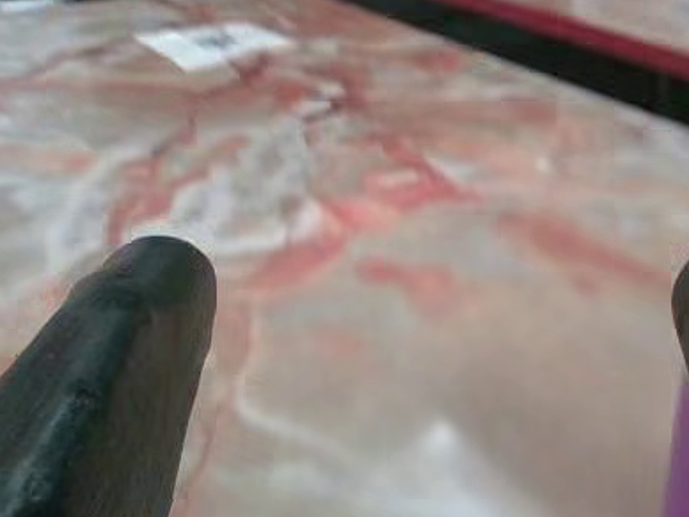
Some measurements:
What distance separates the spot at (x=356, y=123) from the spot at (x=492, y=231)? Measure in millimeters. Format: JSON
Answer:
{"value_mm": 140}
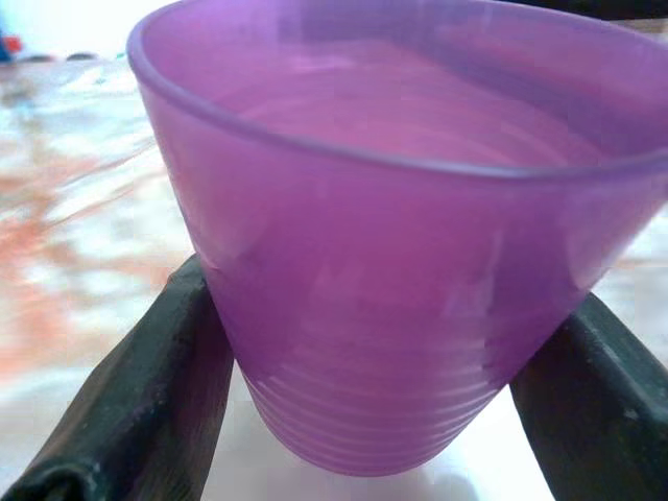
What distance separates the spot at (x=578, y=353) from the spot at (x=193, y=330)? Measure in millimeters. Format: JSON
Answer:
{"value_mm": 59}
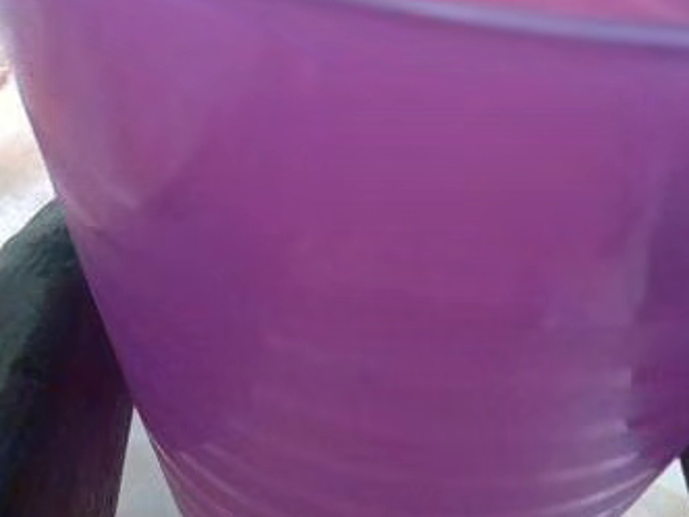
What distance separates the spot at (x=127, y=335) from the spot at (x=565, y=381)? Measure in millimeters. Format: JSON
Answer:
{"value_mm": 34}
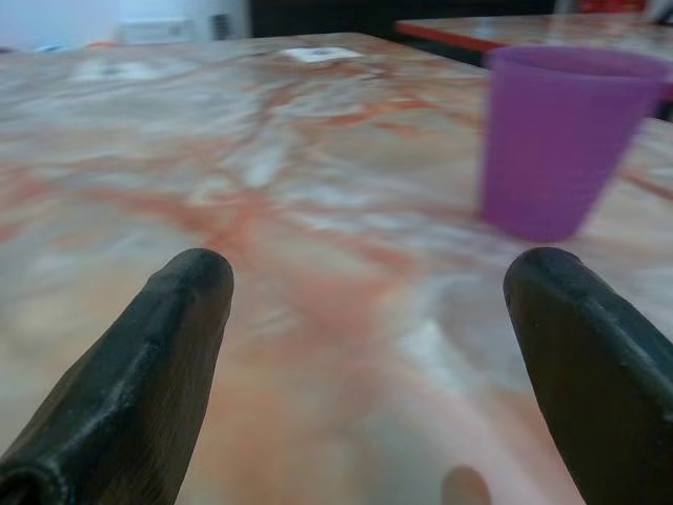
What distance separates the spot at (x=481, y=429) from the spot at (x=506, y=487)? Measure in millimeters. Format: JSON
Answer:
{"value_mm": 17}
